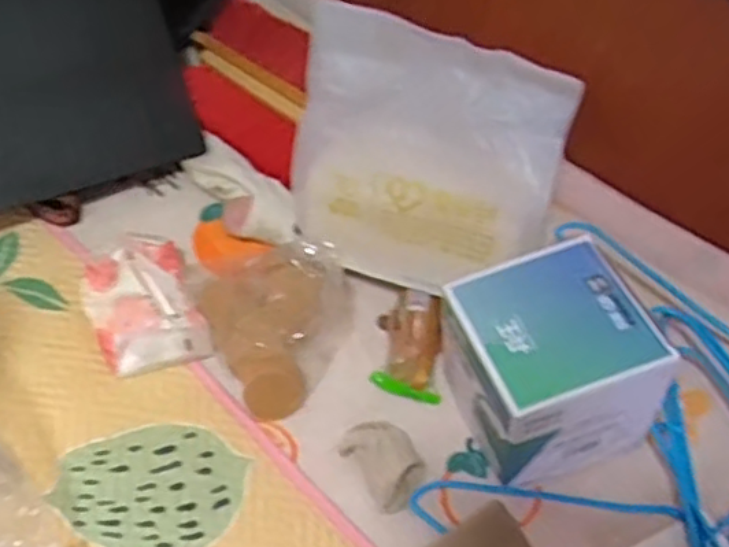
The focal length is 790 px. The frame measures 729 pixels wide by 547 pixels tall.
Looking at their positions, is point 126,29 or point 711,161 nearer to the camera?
point 126,29

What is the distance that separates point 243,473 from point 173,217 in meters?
0.299

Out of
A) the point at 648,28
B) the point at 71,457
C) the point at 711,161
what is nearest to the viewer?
the point at 71,457

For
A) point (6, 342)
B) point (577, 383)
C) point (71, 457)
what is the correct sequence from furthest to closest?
point (6, 342) > point (71, 457) > point (577, 383)

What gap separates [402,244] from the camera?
2.336 feet

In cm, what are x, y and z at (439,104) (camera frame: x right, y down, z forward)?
(6.0, -13.7, 65.7)

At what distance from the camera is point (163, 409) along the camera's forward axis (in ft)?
2.185

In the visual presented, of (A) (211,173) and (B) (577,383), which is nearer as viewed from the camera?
(B) (577,383)

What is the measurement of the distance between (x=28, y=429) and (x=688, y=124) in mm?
706

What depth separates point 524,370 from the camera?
0.570m

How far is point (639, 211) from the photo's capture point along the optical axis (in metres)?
0.774

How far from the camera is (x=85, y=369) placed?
2.224ft

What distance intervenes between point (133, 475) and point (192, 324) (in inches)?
5.37

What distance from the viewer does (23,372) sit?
66.9cm

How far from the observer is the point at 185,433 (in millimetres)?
648

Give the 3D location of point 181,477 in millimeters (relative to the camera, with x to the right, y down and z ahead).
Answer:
(-150, 167, 626)

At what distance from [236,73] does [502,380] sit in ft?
1.680

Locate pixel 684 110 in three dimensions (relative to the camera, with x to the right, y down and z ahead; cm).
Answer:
(32.3, -16.4, 83.4)

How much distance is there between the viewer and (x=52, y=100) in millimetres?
740

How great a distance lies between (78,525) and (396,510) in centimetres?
25.3

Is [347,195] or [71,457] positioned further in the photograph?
[347,195]

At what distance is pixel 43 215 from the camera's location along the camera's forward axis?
77.3 centimetres

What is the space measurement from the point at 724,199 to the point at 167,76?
605mm
